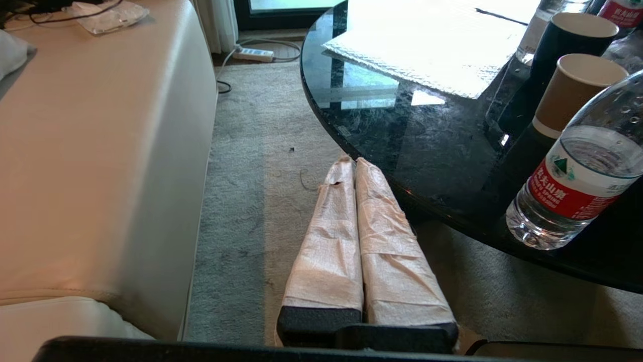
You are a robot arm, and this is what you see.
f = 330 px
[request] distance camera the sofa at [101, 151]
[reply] 45.2 centimeters.
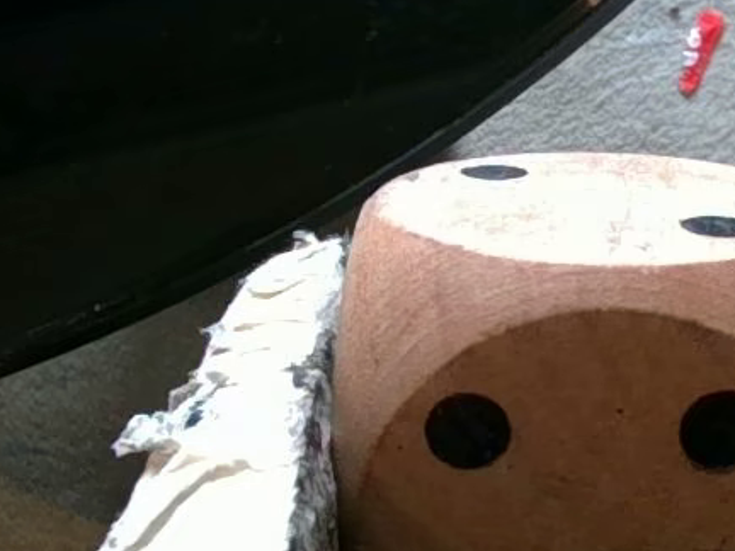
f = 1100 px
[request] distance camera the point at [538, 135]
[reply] 76.2 centimeters.
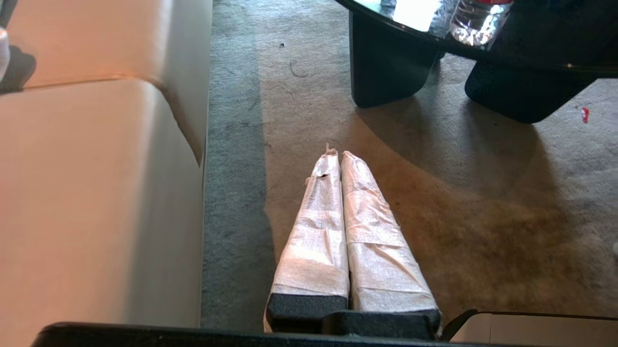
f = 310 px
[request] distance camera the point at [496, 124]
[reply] 96.0 centimeters.
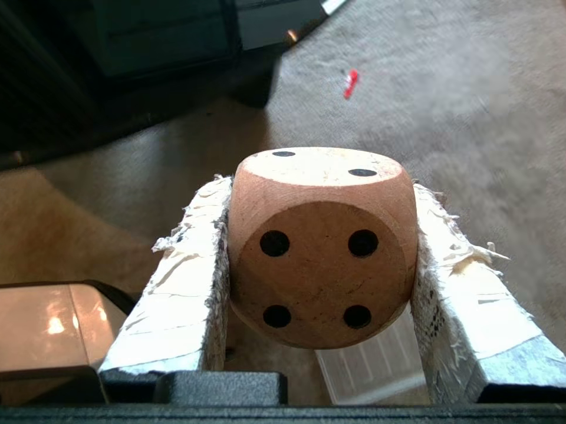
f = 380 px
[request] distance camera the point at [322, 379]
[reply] 63.2 centimeters.
